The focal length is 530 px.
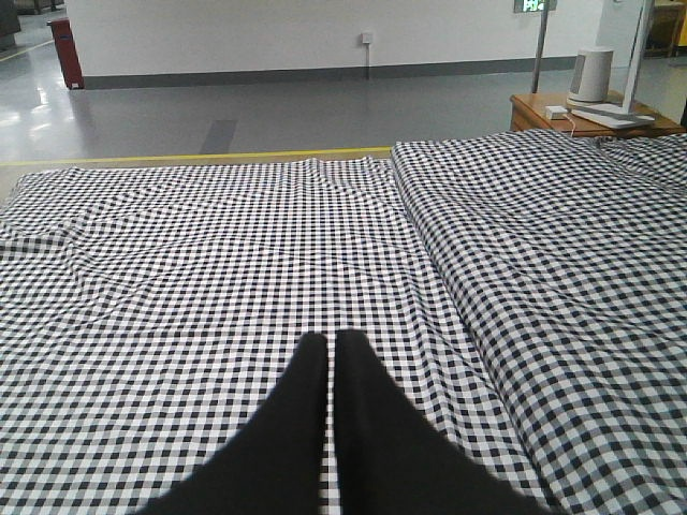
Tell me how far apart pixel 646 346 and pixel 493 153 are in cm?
71.5

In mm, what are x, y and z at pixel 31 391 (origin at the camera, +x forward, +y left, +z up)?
(747, 419, -218)

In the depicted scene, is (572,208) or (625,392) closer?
(625,392)

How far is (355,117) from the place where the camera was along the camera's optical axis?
3736 mm

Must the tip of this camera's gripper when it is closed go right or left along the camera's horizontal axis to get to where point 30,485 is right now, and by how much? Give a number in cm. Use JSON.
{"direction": "left", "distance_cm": 34.7}

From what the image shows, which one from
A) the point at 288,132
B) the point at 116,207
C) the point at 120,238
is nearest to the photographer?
the point at 120,238

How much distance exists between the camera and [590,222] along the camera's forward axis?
3.124ft

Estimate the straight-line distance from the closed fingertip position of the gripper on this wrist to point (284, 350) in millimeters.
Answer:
702

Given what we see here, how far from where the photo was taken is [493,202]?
1087mm

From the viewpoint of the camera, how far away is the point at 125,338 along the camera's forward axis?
0.842 m

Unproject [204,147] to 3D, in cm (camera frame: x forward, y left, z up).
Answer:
(328.5, 79.0, 54.1)

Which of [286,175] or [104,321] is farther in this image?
[286,175]

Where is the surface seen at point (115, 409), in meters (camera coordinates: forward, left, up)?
(0.710, 0.287, -0.231)

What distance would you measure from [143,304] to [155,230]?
28.5 cm

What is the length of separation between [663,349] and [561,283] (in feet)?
0.574

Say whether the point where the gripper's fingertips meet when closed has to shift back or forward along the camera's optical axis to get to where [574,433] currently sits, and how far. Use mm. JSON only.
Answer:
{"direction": "forward", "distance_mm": 445}

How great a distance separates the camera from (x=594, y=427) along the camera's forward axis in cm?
56.0

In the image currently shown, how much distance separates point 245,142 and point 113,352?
8.691 feet

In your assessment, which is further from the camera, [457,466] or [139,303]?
[139,303]

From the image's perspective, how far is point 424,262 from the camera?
39.67 inches

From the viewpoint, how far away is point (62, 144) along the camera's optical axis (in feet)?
11.311

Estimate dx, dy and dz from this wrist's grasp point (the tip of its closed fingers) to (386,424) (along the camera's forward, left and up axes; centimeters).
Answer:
(-4.1, -0.8, 0.2)

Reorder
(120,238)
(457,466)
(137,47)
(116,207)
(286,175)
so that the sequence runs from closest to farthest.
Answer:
(457,466), (120,238), (116,207), (286,175), (137,47)

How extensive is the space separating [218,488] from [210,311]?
0.862 metres

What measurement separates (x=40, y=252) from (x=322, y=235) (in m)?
0.577

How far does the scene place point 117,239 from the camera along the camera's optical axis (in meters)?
1.139

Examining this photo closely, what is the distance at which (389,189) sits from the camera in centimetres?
132.1
